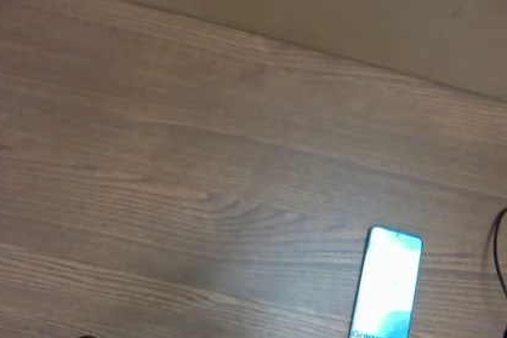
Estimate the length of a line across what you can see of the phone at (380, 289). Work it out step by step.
Physical size: about 7.6 cm
Edge pixels: (359, 285), (415, 296)
Size in pixels = sqrt((415 - 359)^2 + (296 - 285)^2) = 57 px
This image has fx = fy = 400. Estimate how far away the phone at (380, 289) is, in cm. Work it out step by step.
Distance from the camera = focal length * physical size / size in pixels = 400 * 7.6 / 57 = 53.3 cm
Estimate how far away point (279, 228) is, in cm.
52.0
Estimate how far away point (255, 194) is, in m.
0.526
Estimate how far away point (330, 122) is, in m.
0.567
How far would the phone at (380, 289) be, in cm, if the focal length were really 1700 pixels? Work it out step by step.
Distance from the camera = focal length * physical size / size in pixels = 1700 * 7.6 / 57 = 226.7 cm
